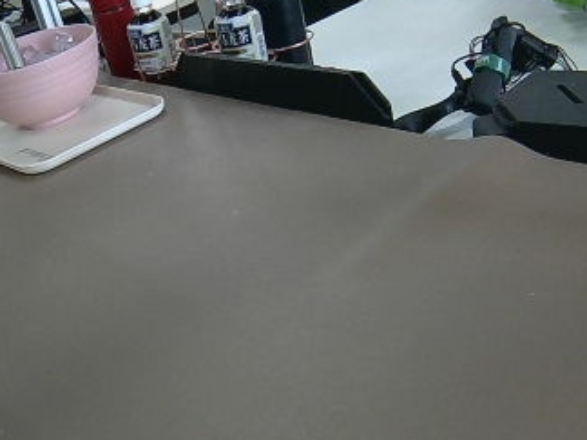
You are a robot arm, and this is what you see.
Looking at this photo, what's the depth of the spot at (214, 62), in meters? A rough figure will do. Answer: 1.11
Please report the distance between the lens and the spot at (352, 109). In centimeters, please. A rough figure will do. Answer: 94
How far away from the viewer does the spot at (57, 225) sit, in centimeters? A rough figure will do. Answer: 85
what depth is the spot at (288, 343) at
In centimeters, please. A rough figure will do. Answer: 58
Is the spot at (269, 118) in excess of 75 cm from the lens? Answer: yep
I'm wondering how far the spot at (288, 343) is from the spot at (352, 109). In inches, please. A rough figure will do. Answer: 16
